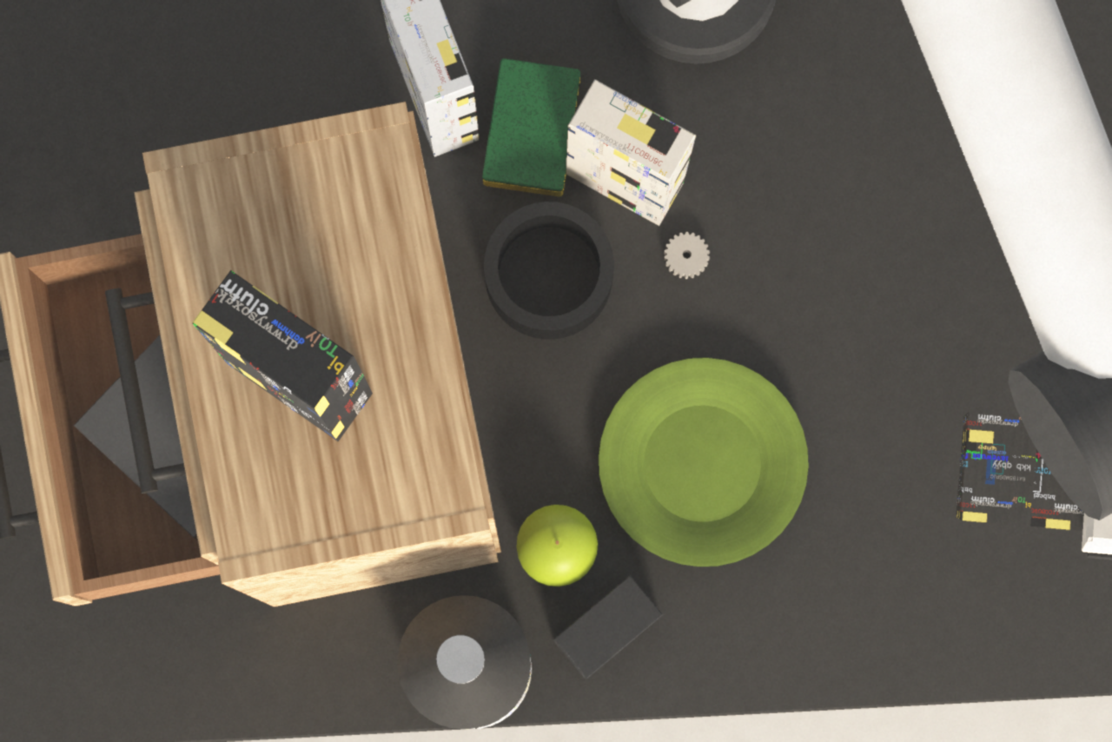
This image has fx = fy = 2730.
Question: What is the true 3D distance from the bottle at column 465, row 663 to the plate at column 703, row 462?
a. 0.4 metres
b. 1.1 metres
c. 1.8 metres
d. 0.6 metres
Answer: a

Question: Depth estimate for the plate at column 703, row 462, please.
a. 2.1 metres
b. 0.5 metres
c. 1.0 metres
d. 4.3 metres
Answer: a

Question: Does pixel column 598, row 301 sit beyond the 1.1 metres mark from the camera?
a. Yes
b. No
Answer: a

Question: What's the length of the vector from the box at column 433, row 72 to pixel column 296, row 599? Round it.
Answer: 0.4 metres

Question: Let me know the depth of pixel column 1070, row 22.
a. 2.1 metres
b. 4.1 metres
c. 1.1 metres
Answer: a

Question: Quick one: depth of the bottle at column 465, row 663?
a. 0.8 metres
b. 0.6 metres
c. 1.2 metres
d. 1.7 metres
Answer: d

Question: Camera distance of the box at column 433, row 72?
a. 9.1 metres
b. 20.0 metres
c. 4.2 metres
d. 1.9 metres
Answer: d

Question: depth of pixel column 296, row 599
a. 1.1 metres
b. 2.0 metres
Answer: b

